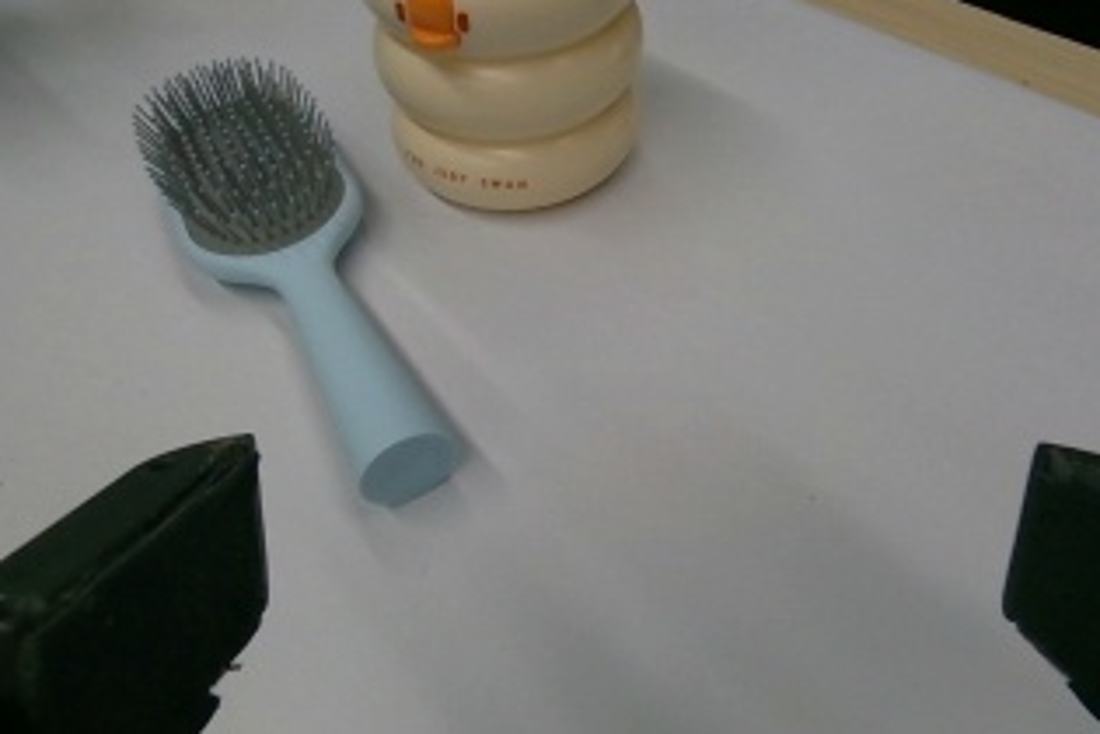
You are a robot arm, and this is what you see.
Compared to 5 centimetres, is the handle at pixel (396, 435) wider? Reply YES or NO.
NO

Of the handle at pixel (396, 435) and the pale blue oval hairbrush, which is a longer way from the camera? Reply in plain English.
That would be the pale blue oval hairbrush.

